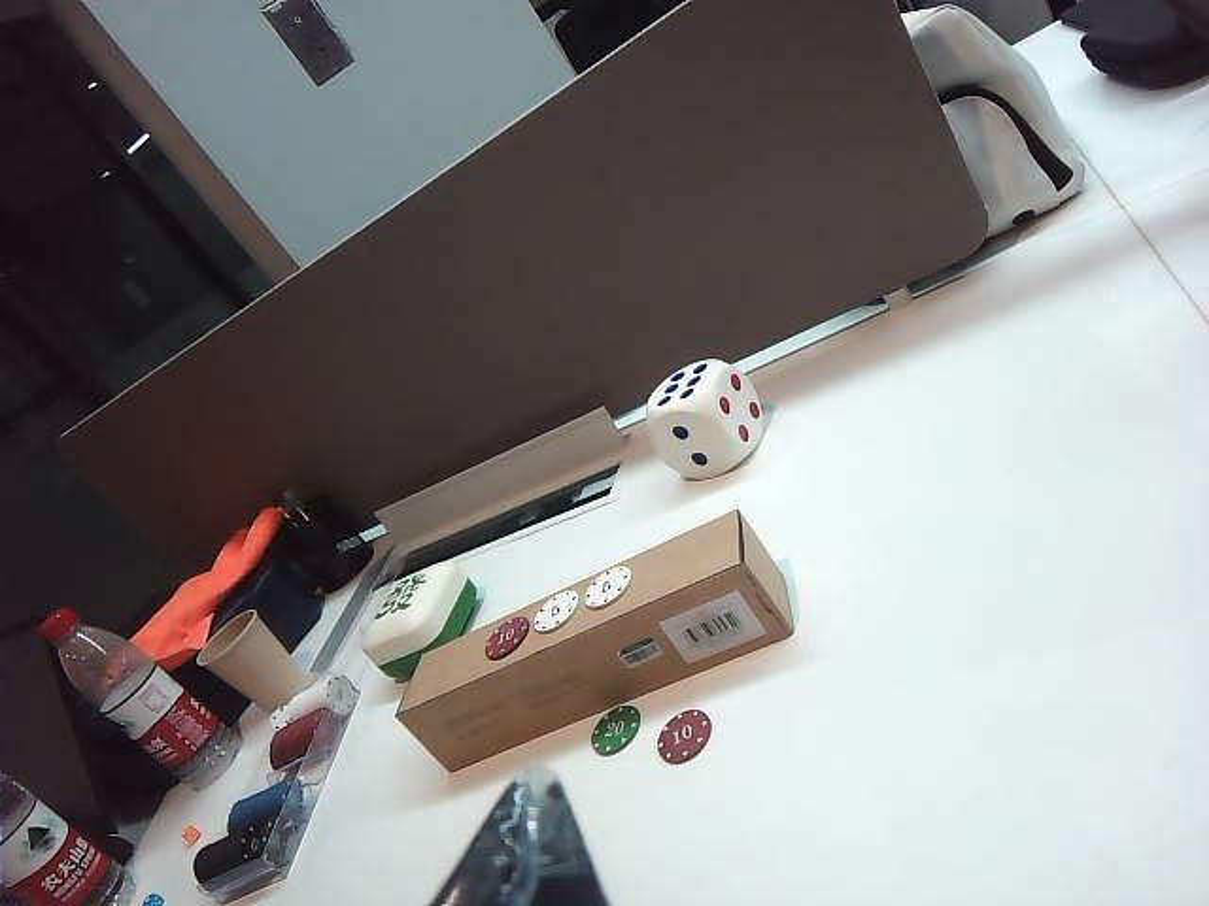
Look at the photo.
<question>If a vertical line is drawn on the image halfway between the red chip at 507,640 and the large die at 703,418, is the large die at 703,418 to its right or left?
A: right
B: left</question>
<answer>A</answer>
<question>Suppose the robot spins its wrist half a turn around the camera's viewing axis. Would the red chip at 507,640 then appear left or right of the large die at 703,418?
A: left
B: right</question>
<answer>B</answer>
